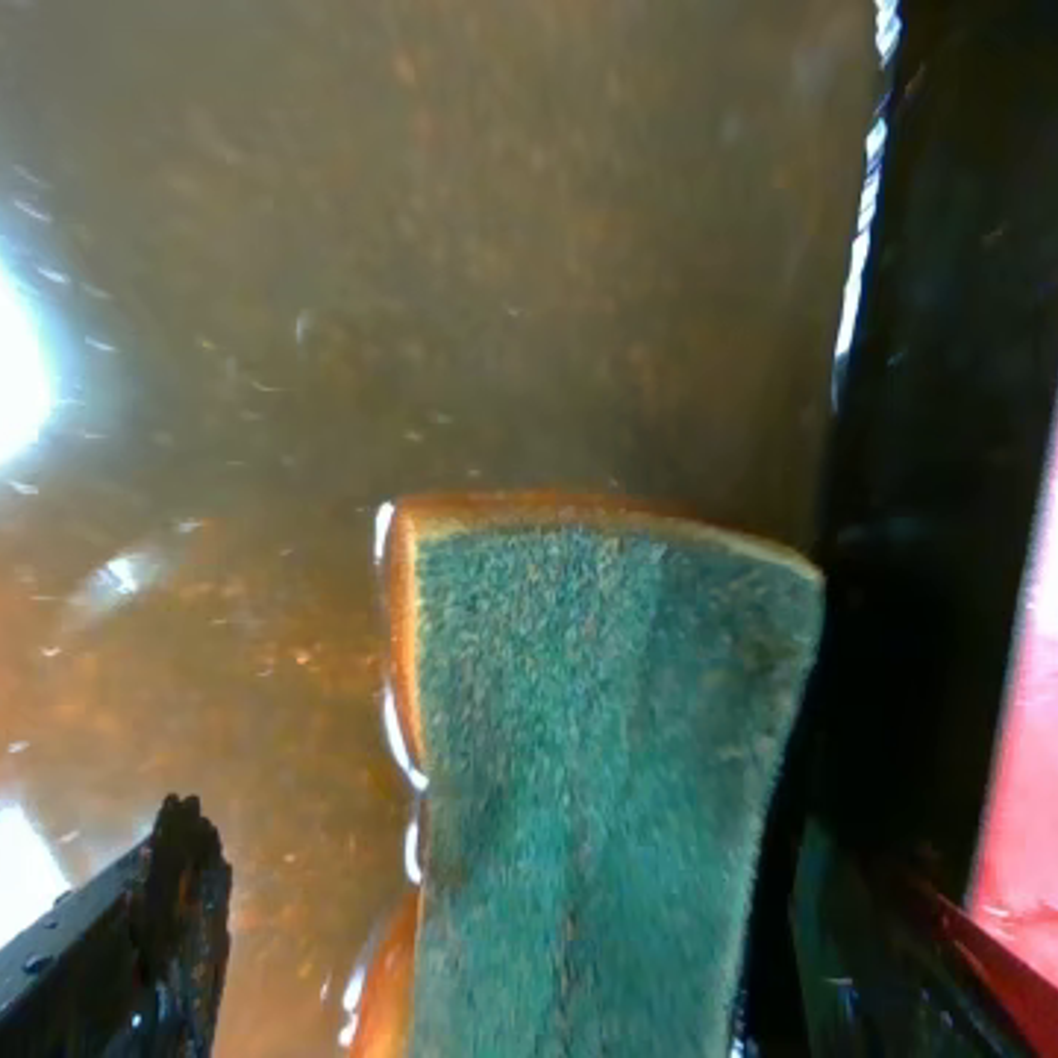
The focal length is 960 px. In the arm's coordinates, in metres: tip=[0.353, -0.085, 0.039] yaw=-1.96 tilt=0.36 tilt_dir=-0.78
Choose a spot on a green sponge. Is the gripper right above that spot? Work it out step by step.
Green sponge: pixel (603, 627)
Spot straight below the gripper: (480, 789)
Offset right in the picture ≈ 0.015 m
Offset up in the picture ≈ 0.019 m
Picture right, in the arm's axes = (cos(yaw), sin(yaw)) = (cos(-1.96), sin(-1.96)) = (-0.379, -0.925)
Picture up, in the arm's axes = (-sin(yaw), cos(yaw)) = (0.925, -0.379)
Move = offset right * picture right + offset up * picture up = 0.015 * (-0.379, -0.925) + 0.019 * (0.925, -0.379) = (0.012, -0.021) m
Target = tip + move = (0.353, -0.085) + (0.012, -0.021) = (0.365, -0.106) m
Length of the move = sqrt(0.012^2 + (-0.021)^2) = 0.024 m
Lined up (within 0.02 m)? 0.024 >= 0.02, so no
